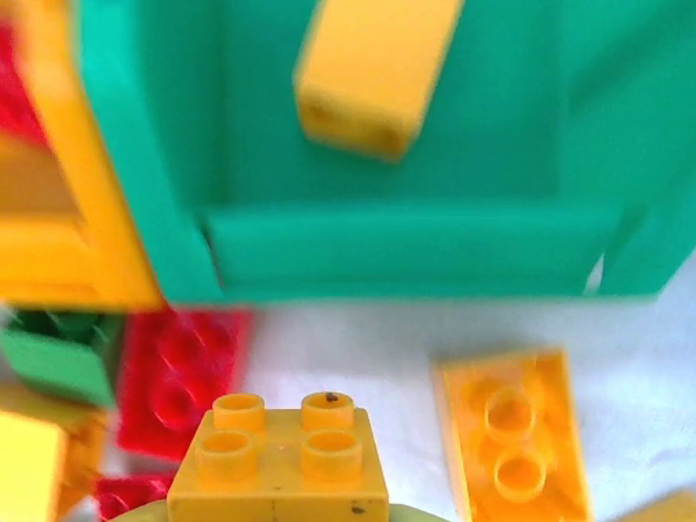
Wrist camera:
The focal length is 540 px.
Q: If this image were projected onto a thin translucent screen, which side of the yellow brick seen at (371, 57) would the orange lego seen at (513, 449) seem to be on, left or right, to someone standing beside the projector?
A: Right
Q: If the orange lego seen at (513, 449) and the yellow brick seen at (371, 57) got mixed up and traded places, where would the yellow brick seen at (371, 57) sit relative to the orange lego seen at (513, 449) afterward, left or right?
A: Right
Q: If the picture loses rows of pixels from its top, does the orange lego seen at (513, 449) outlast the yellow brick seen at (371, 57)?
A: Yes
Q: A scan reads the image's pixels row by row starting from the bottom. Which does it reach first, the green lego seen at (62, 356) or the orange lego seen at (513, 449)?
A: The orange lego
